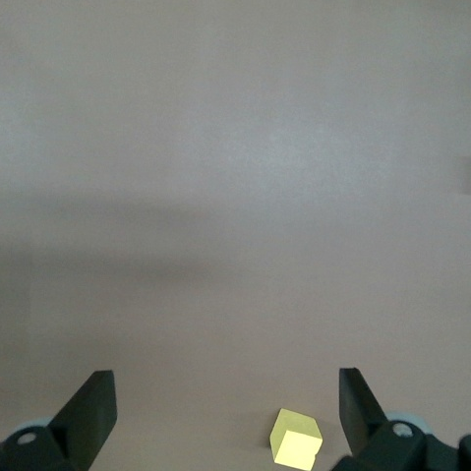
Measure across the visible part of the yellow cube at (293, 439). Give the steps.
Real span ≈ 7.9 cm
Endpoints: (272, 433), (318, 448)
Apparent span = √((318 - 272)² + (448 - 433)²) = 48 px
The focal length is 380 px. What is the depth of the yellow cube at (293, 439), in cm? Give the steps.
Depth = focal length × real span / apparent span = 380 × 7.9 / 48 = 62.5 cm
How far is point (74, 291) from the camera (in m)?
0.588
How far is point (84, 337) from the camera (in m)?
0.600
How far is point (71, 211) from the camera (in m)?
0.570
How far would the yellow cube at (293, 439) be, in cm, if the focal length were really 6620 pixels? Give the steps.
Depth = focal length × real span / apparent span = 6620 × 7.9 / 48 = 1089.5 cm
